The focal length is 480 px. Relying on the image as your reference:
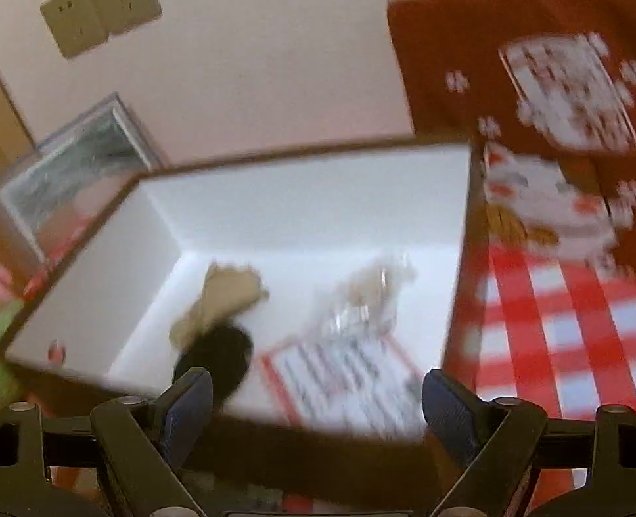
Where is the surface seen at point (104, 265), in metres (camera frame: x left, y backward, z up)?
(0.207, -0.448, -0.007)

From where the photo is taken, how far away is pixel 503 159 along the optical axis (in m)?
0.350

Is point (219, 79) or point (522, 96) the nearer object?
point (522, 96)

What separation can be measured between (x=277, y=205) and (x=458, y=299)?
0.251 meters

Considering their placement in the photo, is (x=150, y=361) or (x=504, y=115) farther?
(x=150, y=361)

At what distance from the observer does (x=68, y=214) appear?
0.562 metres

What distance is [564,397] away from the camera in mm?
291

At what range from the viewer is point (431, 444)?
0.614 feet

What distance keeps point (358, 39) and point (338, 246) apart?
24.7 cm

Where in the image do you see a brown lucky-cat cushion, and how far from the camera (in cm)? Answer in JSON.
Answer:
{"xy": [560, 94], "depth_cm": 28.4}

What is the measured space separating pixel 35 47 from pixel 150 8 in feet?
0.661

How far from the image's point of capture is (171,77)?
58.6 cm

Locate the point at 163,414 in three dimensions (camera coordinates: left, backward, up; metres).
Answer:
(0.032, -0.095, -0.032)

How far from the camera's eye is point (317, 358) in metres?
0.382

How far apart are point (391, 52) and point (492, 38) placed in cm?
25.8

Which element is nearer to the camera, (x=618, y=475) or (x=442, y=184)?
(x=618, y=475)

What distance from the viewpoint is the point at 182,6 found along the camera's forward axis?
0.522 metres

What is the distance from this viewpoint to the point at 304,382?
1.210 ft

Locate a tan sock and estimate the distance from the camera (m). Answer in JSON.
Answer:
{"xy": [223, 303], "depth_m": 0.442}
